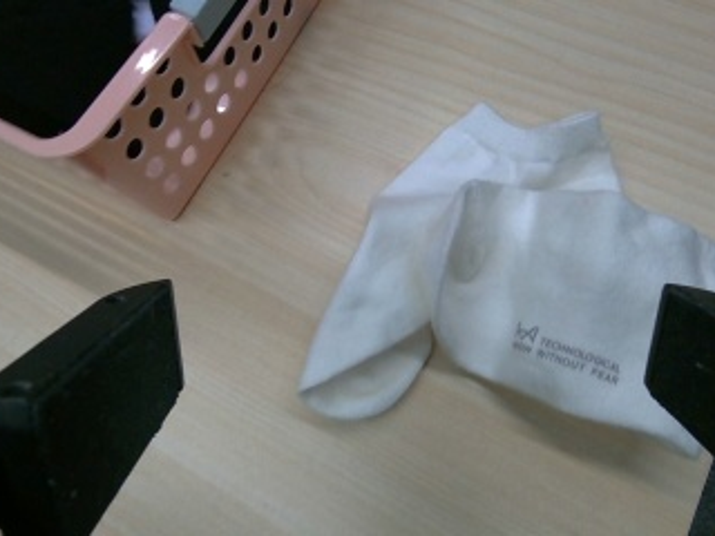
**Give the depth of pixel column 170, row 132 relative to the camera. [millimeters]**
202 millimeters

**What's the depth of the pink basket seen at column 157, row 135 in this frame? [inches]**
7.6 inches

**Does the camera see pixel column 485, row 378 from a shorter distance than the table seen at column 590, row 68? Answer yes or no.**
yes

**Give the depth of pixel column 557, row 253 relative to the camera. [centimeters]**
17.4 centimeters

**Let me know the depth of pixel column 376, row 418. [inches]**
7.9 inches

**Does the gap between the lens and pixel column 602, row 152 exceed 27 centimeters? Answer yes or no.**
no

